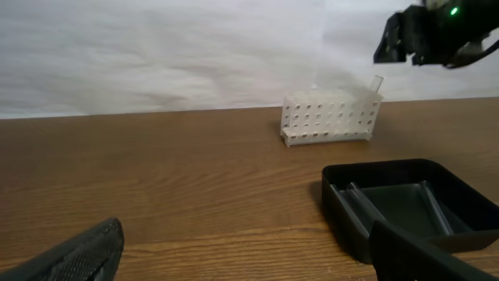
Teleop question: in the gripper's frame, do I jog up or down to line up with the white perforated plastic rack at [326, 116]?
It's down in the gripper's frame.
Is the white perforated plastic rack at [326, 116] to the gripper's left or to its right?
The answer is right.
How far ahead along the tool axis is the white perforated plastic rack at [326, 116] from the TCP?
0.378 m.
